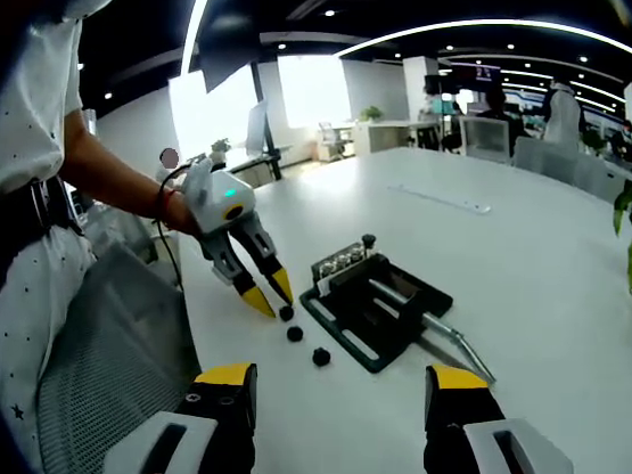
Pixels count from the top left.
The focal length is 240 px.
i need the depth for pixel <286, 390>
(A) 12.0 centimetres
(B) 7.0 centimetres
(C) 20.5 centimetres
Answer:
(C)
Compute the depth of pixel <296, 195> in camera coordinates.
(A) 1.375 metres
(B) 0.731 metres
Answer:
(B)
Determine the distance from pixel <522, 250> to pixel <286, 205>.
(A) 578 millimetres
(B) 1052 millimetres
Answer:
(A)
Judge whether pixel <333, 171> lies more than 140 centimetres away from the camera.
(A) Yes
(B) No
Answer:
(B)
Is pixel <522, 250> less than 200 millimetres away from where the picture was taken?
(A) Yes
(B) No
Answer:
(B)
